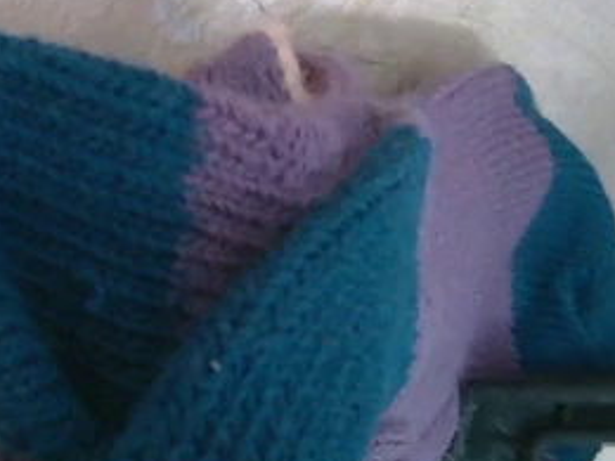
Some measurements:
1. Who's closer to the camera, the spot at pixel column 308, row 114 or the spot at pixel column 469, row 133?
the spot at pixel column 308, row 114
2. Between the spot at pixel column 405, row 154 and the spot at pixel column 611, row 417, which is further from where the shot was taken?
the spot at pixel column 611, row 417
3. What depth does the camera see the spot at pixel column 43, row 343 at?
approx. 7.9 cm
